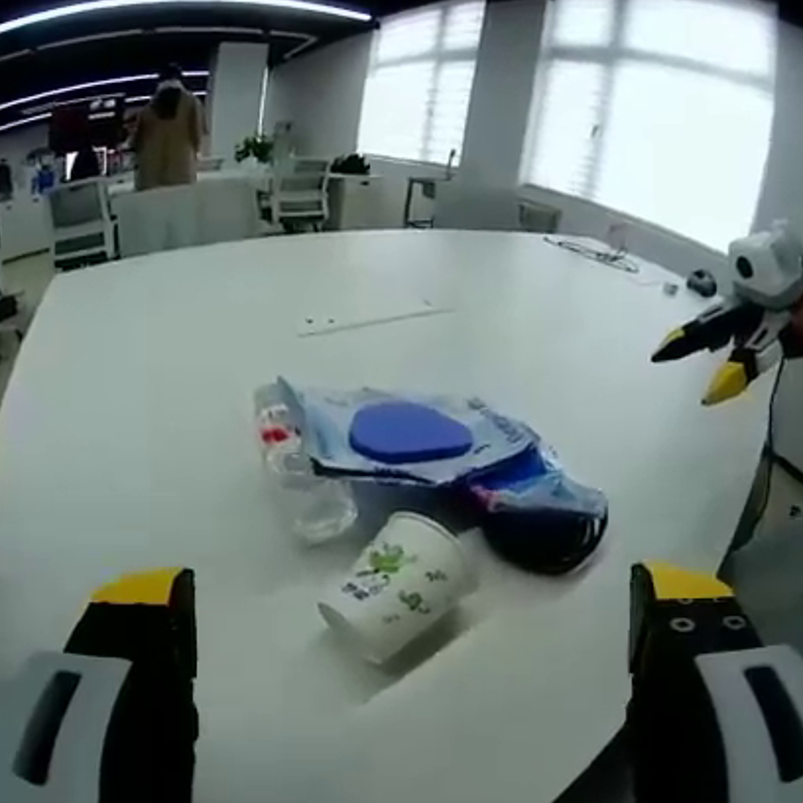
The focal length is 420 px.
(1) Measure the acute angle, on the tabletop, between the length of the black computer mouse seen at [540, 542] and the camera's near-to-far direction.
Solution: ~86 deg
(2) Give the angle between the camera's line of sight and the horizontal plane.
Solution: ~34 deg
